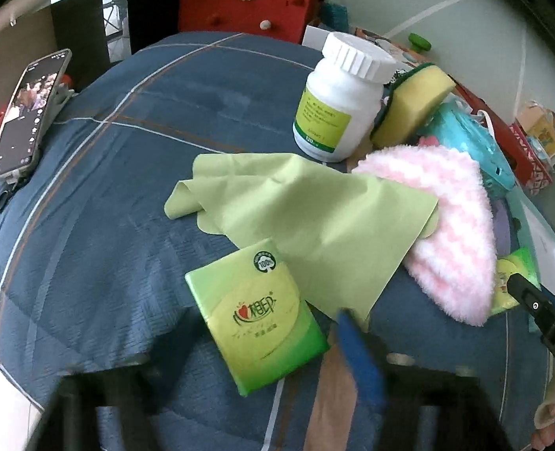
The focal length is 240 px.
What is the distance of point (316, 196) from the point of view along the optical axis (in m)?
0.148

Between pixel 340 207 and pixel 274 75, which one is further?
pixel 274 75

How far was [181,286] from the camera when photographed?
0.120m

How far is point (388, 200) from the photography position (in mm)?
142

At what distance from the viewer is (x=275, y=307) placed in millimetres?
104

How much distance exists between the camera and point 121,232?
12.5cm

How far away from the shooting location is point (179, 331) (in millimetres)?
85

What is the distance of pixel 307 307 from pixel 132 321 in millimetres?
92

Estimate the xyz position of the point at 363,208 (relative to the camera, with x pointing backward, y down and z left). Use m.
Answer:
(-0.146, -0.011, -0.054)

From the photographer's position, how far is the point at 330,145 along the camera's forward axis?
17.8cm

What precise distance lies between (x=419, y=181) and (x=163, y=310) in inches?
7.13

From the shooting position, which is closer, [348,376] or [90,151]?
[348,376]

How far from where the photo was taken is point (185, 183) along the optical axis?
0.134m

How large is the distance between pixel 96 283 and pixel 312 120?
18.0cm

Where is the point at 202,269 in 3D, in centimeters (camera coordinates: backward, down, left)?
(-10.6, 2.0, 3.5)

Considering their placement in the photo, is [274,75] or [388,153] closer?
[388,153]

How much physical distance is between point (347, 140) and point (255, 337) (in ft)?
0.495
